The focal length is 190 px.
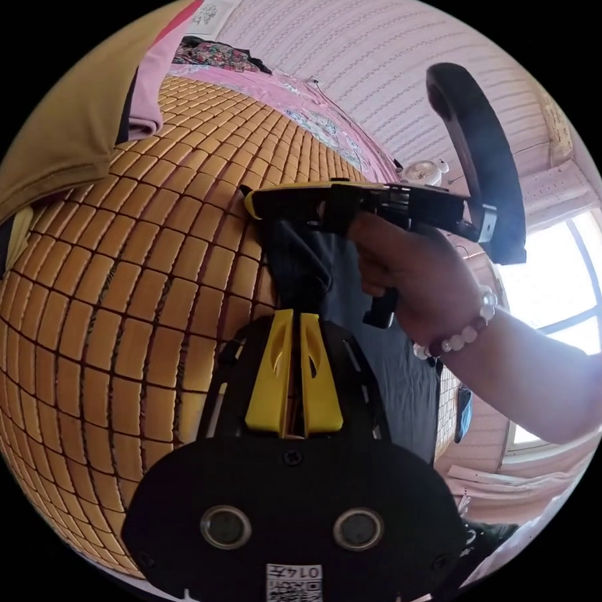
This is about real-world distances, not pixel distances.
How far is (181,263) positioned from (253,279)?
0.193 feet

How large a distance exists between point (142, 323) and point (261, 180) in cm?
18.8

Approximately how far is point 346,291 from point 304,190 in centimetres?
12.8

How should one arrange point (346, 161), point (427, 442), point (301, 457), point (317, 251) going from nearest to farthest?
point (301, 457) → point (317, 251) → point (427, 442) → point (346, 161)

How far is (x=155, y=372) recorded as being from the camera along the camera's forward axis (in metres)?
0.09

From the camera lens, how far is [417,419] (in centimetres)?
26.9

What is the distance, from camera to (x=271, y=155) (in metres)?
0.21

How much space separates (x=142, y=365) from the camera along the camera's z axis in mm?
83

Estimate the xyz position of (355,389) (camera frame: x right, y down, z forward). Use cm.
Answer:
(2.3, 3.7, 7.0)

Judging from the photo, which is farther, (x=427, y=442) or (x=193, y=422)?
(x=427, y=442)

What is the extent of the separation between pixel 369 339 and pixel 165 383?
21.7 cm

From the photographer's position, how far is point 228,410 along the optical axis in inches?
2.35

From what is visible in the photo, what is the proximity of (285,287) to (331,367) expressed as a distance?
9.7 centimetres

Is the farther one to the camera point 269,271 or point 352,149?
point 352,149

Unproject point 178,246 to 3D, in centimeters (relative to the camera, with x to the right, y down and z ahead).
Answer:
(-9.1, -4.2, 11.8)

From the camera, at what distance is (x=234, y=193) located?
0.524 feet

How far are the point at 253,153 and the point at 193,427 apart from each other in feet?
0.95

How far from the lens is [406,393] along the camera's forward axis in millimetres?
258

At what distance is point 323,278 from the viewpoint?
0.617 feet

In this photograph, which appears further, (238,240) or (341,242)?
(341,242)

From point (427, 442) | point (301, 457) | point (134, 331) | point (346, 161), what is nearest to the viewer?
point (301, 457)

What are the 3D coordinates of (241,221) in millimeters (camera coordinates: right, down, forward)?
(-54, -73, 157)

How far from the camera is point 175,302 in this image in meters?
0.11
